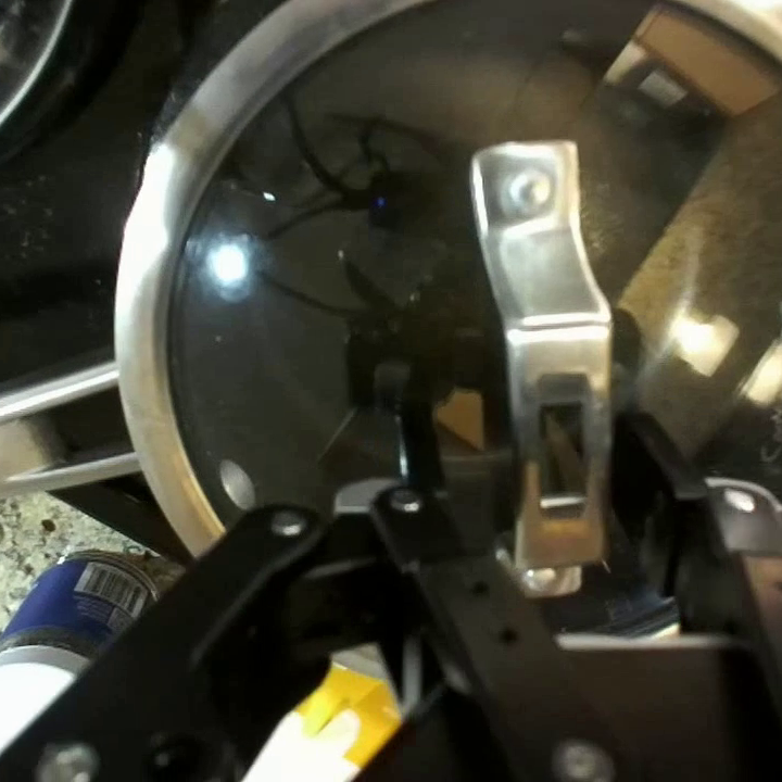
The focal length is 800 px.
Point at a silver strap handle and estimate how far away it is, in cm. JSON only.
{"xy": [543, 270], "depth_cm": 14.9}
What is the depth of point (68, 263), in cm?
29.5
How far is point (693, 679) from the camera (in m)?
0.092
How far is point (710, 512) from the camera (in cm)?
12.8
